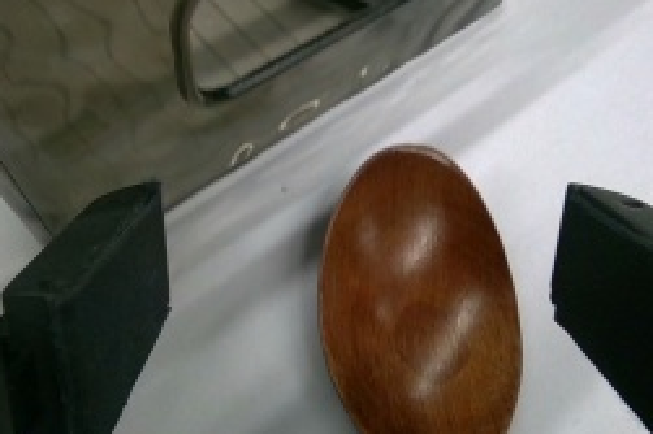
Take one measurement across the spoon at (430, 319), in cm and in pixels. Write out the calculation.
Actual span: about 4.2 cm
Endpoints: (318, 319), (519, 319)
Span in pixels = 519 - 318 = 201 px
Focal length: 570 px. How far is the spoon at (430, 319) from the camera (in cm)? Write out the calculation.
Distance from the camera = focal length * actual span / span in pixels = 570 * 4.2 / 201 = 11.9 cm
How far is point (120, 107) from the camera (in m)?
0.093
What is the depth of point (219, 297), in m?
0.128
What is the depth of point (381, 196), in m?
0.118
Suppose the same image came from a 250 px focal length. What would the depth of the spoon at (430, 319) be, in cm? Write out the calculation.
Distance from the camera = focal length * actual span / span in pixels = 250 * 4.2 / 201 = 5.2 cm
